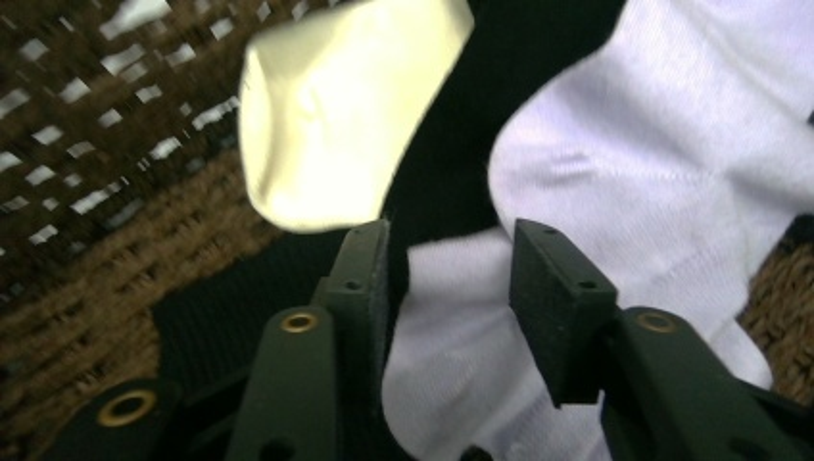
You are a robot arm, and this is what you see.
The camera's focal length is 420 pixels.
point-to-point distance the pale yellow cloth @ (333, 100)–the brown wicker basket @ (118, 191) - 3.3 in.
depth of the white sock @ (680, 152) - 4.1 in.
